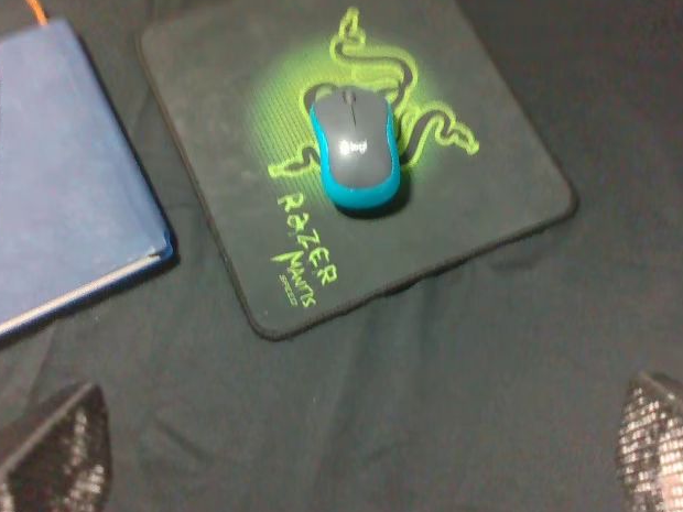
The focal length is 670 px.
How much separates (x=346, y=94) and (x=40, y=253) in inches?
9.25

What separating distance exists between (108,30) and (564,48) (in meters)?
0.357

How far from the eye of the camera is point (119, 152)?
47.5 cm

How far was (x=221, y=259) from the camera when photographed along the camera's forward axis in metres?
0.465

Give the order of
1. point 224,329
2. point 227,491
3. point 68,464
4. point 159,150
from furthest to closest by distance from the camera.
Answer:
1. point 159,150
2. point 224,329
3. point 227,491
4. point 68,464

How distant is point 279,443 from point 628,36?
0.405 metres

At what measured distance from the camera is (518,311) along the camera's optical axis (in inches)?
17.73

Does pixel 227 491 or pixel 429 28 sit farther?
pixel 429 28

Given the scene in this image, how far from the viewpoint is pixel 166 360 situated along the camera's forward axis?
0.439 m

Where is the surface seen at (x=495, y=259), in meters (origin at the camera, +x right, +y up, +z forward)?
(0.106, -0.002, 0.463)

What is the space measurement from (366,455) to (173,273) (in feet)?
0.582

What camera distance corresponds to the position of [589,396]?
0.430 metres

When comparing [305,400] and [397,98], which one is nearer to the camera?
[305,400]

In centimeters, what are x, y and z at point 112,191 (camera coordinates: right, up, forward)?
(-15.7, 4.5, 46.4)

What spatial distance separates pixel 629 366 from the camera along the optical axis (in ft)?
1.433

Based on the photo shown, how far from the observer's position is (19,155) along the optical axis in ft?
1.547

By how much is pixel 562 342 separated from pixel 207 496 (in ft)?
0.804

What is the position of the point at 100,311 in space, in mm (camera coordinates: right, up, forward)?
(-161, -37, 451)

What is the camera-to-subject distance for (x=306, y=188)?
48.1cm

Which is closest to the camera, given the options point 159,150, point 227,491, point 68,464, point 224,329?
point 68,464

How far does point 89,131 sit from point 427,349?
0.926ft

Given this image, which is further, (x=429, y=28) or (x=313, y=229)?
(x=429, y=28)

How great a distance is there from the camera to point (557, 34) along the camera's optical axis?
0.530m
